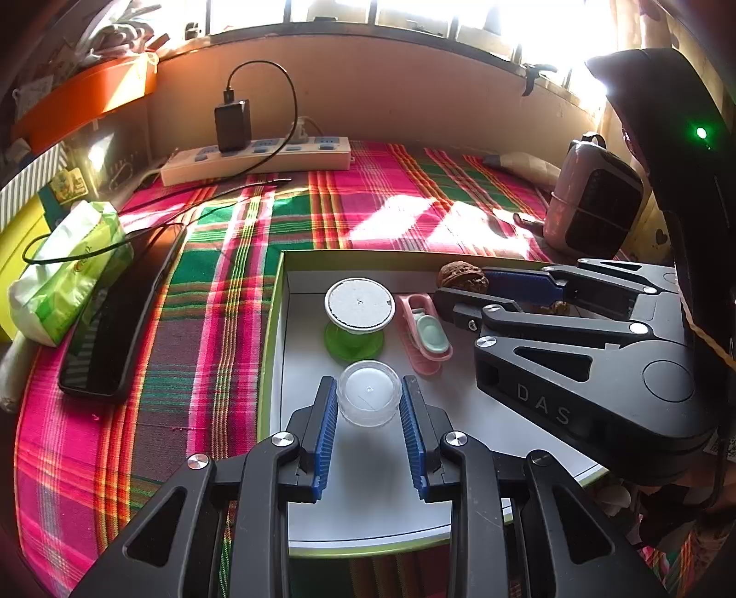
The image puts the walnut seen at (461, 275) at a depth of 6in.
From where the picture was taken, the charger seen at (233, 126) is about 10in away.
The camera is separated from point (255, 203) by 10in.
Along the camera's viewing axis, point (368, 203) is 10in out.
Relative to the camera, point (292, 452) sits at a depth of 3in.
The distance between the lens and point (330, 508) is 4in.
